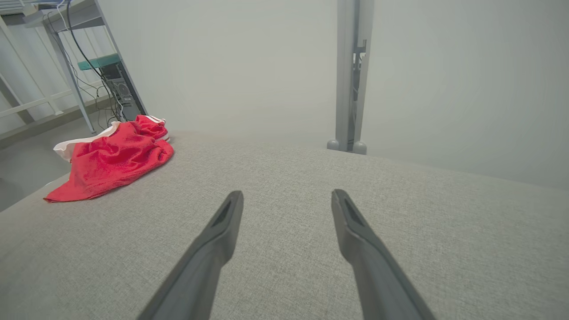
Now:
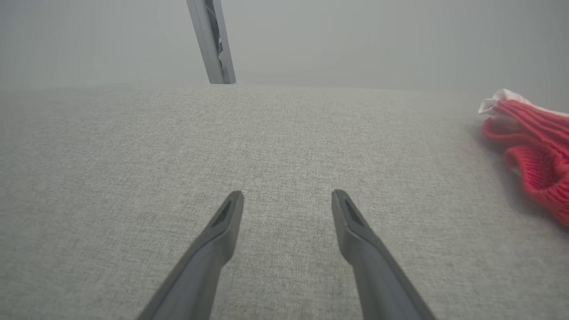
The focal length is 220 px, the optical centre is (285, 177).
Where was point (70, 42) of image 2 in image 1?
[232, 94]
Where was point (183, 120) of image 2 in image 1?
[368, 203]
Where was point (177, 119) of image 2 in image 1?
[362, 200]
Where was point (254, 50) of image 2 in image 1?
[387, 116]
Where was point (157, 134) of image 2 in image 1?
hidden
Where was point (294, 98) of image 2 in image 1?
[467, 193]
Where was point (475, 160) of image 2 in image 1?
out of view
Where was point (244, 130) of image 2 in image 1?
[433, 227]
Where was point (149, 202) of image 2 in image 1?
hidden
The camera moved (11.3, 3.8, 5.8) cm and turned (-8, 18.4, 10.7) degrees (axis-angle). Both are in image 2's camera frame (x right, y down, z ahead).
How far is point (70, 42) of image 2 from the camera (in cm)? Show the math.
In image 1: (232, 94)
Lens distortion: too large to triangulate
Depth by eye: about 55.7 cm
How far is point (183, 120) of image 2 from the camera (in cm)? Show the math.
In image 1: (368, 203)
Lens distortion: small
Corrected for the turn = (368, 203) rotated by (8, -18.4, -10.7) degrees = (294, 163)
Parallax in x = 294 - 183 = 111 px
Pixels from centre = 294 - 285 = 9 px
Depth = (focal length * move right - pixels from centre * move ahead) / parallax = (220 * 11.3 - 9 * 5.8) / 111 = (2486 - 52.2) / 111 = 2433.8 / 111 = 21.9 cm
